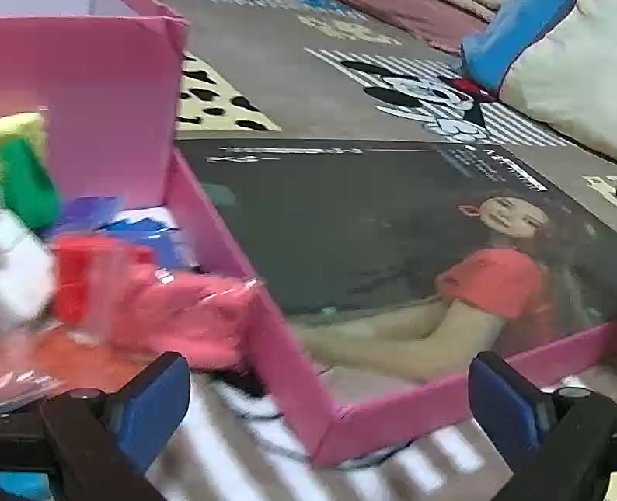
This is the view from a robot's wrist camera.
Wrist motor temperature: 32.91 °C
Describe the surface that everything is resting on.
Everything is resting on a greyish-brown cloth printed with cartoon designs, stripes and spots.
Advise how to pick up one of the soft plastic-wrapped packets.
Close the gripper gently around the middle of the packet and lift it slowly so the thin plastic doesn't tear.
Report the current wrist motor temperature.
The wrist motor temperature is 32.91 °C.
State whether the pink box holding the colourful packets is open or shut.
The pink box is open, with its contents showing.
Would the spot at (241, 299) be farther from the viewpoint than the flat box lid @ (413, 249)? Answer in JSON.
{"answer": false}
